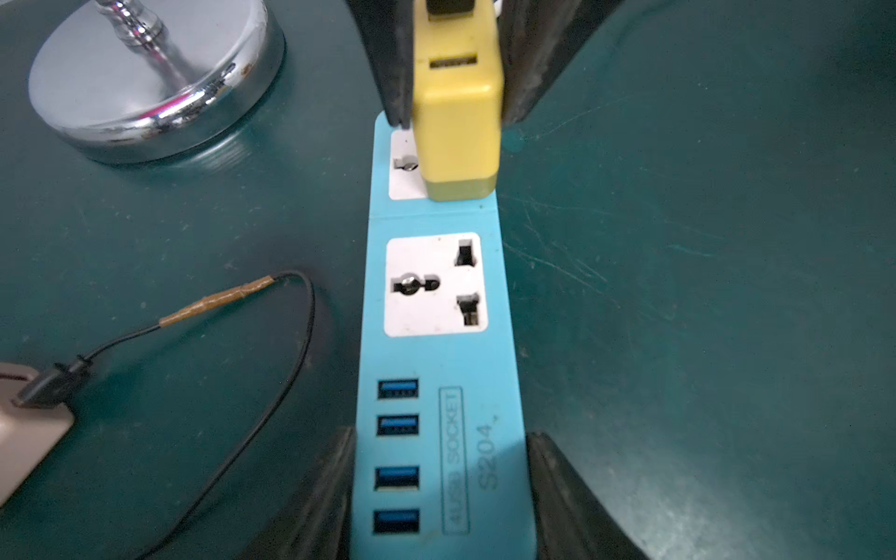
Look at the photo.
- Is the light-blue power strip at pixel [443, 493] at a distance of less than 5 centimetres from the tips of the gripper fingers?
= Yes.
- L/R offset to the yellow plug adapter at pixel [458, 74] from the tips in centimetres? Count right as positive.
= 0.3
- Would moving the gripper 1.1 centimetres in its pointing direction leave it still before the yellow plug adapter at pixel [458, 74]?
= Yes.
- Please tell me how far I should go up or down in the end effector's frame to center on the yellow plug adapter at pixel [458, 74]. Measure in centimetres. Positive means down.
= -9.4
